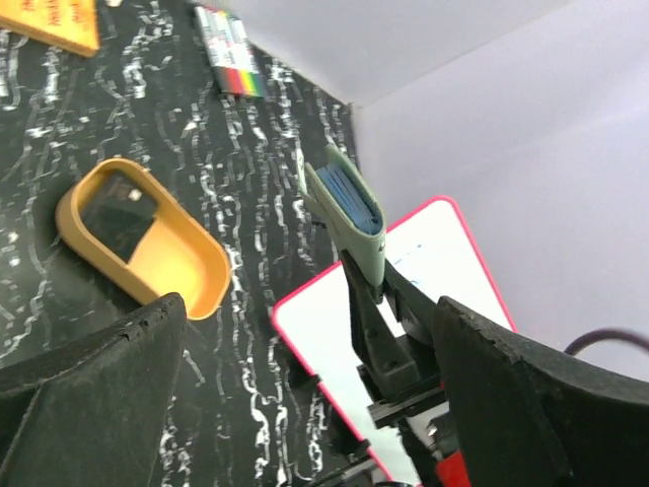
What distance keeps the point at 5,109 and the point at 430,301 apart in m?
0.416

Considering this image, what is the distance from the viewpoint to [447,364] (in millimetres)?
130

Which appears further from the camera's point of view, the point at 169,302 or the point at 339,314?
the point at 339,314

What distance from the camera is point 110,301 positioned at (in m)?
0.434

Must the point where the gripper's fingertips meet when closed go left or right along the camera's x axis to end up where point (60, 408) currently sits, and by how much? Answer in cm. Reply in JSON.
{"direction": "left", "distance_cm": 3.9}

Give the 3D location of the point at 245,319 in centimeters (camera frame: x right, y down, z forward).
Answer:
(-10.5, 10.0, 58.0)

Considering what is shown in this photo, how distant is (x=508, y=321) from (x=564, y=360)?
0.643 meters

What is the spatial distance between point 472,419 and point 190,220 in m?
0.434

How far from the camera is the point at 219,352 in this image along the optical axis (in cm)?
53.0

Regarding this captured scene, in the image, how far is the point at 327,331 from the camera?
61.3cm

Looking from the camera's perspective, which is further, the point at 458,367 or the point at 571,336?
the point at 571,336

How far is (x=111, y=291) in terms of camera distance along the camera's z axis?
43.7cm

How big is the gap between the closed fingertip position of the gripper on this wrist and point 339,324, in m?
0.475

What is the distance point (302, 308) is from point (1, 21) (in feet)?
1.478

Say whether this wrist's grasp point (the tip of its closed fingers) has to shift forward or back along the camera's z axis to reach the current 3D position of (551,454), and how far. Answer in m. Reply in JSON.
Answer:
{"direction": "back", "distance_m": 0.075}

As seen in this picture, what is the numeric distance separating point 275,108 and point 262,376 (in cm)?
45.0

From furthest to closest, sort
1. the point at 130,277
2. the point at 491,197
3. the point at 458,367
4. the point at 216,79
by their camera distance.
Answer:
1. the point at 491,197
2. the point at 216,79
3. the point at 130,277
4. the point at 458,367

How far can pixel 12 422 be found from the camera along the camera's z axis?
0.201 ft

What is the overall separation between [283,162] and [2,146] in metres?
0.418

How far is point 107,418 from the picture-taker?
90 mm

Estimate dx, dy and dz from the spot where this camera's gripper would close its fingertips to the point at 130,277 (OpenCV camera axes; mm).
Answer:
(-181, 14, 267)

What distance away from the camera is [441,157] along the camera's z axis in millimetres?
904

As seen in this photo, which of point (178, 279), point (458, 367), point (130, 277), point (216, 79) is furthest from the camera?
point (216, 79)

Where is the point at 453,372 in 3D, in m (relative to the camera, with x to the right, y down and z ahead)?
(0.037, 0.037, 0.124)

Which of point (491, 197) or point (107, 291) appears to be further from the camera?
point (491, 197)

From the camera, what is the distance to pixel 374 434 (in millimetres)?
677

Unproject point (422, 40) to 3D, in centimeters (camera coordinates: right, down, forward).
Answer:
(18.7, -38.9, 84.4)
